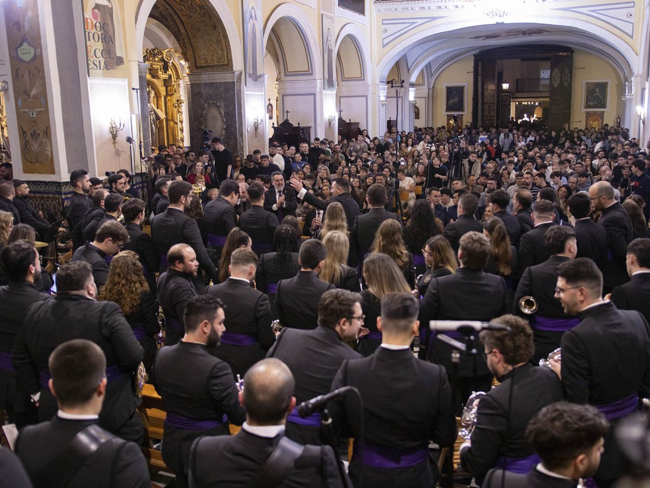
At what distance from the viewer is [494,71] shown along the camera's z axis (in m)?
31.2

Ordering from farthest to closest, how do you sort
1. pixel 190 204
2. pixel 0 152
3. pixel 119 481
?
pixel 0 152 > pixel 190 204 > pixel 119 481

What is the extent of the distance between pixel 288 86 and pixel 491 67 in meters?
16.3

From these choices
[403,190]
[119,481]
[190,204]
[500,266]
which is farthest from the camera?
[403,190]

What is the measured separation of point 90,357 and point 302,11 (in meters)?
16.3

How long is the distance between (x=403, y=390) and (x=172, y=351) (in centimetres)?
116

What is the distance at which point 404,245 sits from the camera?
533 centimetres

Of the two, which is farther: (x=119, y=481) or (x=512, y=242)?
(x=512, y=242)

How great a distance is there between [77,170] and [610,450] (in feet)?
21.3

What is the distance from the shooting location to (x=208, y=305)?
123 inches

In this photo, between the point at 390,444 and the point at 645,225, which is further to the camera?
the point at 645,225

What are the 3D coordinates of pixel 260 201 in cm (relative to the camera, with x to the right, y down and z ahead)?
(-66, -44, 638)

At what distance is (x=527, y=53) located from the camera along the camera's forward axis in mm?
30075

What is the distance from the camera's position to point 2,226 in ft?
16.8

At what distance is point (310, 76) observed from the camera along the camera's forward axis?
723 inches

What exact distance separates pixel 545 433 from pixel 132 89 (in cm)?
1050

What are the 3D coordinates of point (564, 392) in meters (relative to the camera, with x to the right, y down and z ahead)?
(1.15, 0.71, 2.98)

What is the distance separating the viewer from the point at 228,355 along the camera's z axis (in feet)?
13.5

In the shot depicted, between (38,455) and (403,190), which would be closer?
(38,455)

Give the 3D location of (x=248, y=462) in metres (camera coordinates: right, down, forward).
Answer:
(-0.27, 0.76, 2.18)

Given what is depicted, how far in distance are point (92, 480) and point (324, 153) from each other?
43.8ft

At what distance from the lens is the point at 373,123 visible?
22.7 m

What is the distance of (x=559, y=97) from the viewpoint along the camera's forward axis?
96.8 ft
